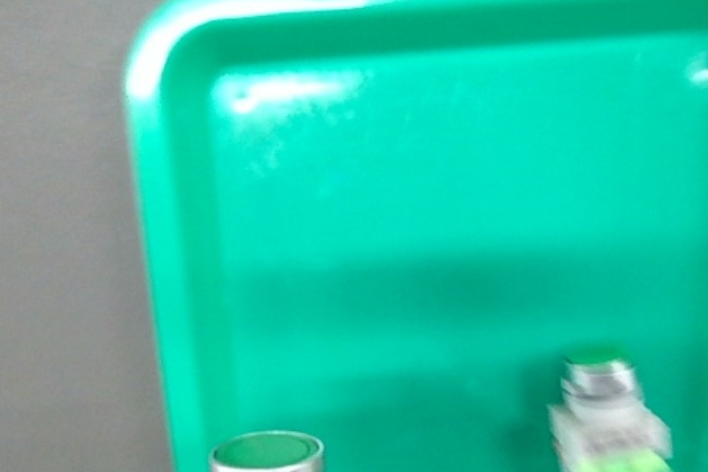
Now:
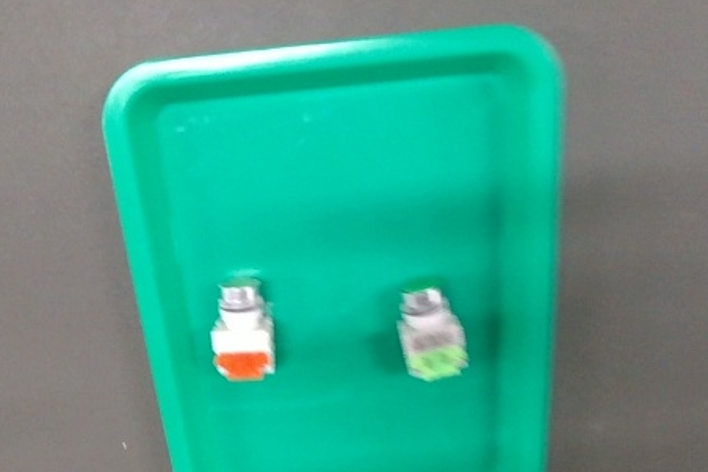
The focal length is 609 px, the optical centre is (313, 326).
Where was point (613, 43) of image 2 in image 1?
out of view
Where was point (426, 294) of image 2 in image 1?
[611, 369]
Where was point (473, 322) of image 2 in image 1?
[672, 416]
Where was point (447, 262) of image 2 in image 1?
[636, 324]
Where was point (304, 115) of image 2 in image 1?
[434, 91]
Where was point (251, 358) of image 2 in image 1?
hidden
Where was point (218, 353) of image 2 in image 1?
hidden
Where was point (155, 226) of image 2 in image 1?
[197, 253]
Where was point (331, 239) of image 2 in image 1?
[460, 282]
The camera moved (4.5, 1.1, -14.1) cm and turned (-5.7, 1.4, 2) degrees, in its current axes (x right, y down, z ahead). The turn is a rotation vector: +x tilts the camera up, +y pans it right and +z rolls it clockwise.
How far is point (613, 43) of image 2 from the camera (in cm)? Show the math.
In image 1: out of view, so can't triangulate
Depth ≈ 35.8 cm
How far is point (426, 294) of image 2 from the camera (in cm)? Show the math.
In image 1: (611, 369)
Lens distortion: small
Corrected for the turn = (611, 369) rotated by (5.7, -1.4, -2) degrees = (593, 298)
Disparity in x = 593 − 426 = 167 px
Pixels from centre = 593 − 313 = 280 px
Depth = (focal length × move right − pixels from centre × move ahead) / disparity = (609 × 4.5 − 280 × (-14.1)) / 167 = (2740.5 − (-3948)) / 167 = 6688.5 / 167 = 40.1 cm
